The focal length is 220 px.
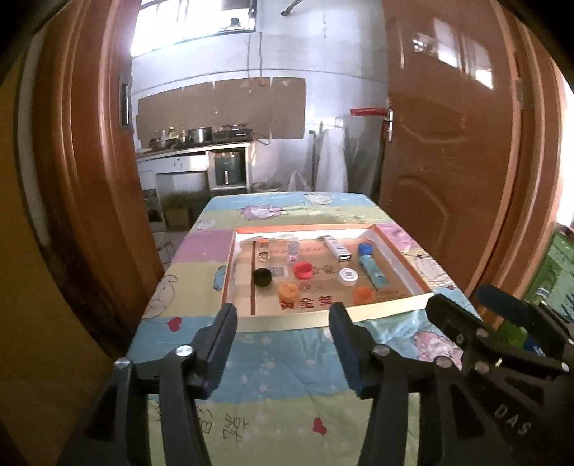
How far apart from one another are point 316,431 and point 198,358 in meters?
0.168

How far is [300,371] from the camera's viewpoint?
21.6cm

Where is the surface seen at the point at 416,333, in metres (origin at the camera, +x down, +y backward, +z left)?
(0.114, -0.247, -0.181)

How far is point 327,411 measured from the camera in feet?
0.570

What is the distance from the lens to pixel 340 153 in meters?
1.412

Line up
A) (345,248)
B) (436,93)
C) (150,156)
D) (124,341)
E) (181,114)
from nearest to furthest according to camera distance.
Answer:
(124,341)
(345,248)
(436,93)
(150,156)
(181,114)

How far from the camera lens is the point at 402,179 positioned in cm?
92.5

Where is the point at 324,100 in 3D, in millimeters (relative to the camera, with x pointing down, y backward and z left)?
(-1493, -1798, -396)

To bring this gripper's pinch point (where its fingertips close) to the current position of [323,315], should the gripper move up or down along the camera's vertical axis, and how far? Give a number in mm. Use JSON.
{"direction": "down", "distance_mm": 44}

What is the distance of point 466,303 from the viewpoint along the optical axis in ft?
0.928

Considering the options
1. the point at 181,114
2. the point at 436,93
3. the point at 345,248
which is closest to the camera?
the point at 345,248

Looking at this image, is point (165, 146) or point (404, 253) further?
point (165, 146)

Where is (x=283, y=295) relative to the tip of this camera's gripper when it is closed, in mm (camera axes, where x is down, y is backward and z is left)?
(28, -173, 1)

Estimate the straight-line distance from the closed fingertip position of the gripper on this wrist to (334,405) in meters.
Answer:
0.141

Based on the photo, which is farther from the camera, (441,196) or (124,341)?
(441,196)

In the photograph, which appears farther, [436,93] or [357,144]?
[357,144]

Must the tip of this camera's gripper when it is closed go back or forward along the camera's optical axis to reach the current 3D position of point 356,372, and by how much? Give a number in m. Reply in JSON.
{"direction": "back", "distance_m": 0.060}

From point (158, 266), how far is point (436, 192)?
89.3 centimetres

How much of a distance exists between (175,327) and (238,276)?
0.130 metres

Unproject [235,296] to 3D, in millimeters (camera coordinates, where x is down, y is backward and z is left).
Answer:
(67, -312, 72)

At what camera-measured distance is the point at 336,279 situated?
34.4 cm

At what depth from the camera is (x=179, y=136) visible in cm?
183.8

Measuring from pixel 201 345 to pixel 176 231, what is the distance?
6.795 ft

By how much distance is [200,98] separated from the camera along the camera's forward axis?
1.678m

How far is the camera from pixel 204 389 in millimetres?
62

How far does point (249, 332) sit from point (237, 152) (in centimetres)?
168.1

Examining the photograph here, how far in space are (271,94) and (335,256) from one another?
204.3 centimetres
